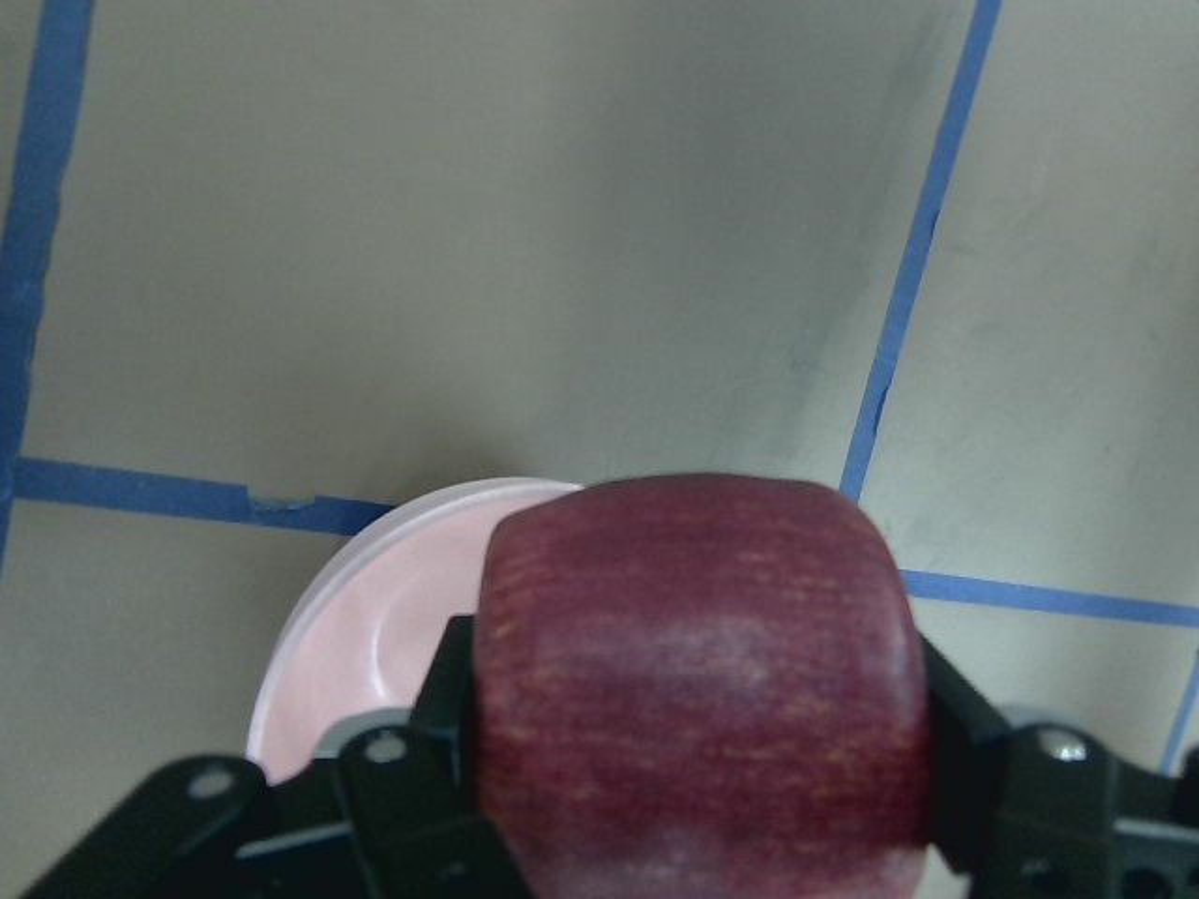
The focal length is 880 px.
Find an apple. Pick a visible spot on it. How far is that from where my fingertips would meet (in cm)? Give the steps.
Where the fingertips would meet: at (677, 659), depth ≈ 15.9 cm
Apple: at (701, 688), depth ≈ 11.7 cm
Forward = object depth − fingertip depth = 11.7 − 15.9 = -4.2 cm
Right of the fingertips ≈ 0.0 cm
Down from the fingertips ≈ -0.6 cm
Total distance = √(forward² + right² + down²) = √((-4.2)² + 0.0² + (-0.6)²) = 4.2 cm
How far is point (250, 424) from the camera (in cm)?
22.0
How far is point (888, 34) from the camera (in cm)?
27.0
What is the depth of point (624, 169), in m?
0.245
